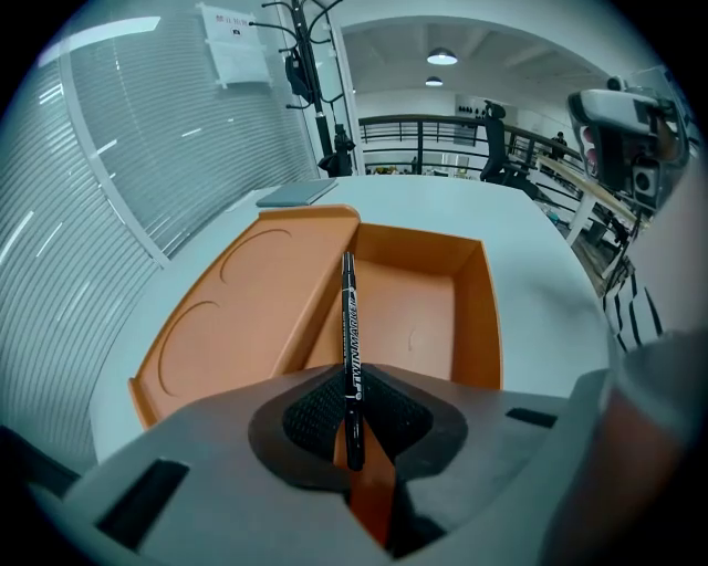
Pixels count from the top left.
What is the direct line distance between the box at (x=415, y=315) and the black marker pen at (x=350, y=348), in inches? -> About 3.2 in
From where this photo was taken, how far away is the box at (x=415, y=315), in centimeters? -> About 15.8 cm
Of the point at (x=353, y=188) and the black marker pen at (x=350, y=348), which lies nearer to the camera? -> The black marker pen at (x=350, y=348)
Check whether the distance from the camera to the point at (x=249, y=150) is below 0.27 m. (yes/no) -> No
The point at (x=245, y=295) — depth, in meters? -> About 0.123 m
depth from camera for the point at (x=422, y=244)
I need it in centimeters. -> About 16.3 cm
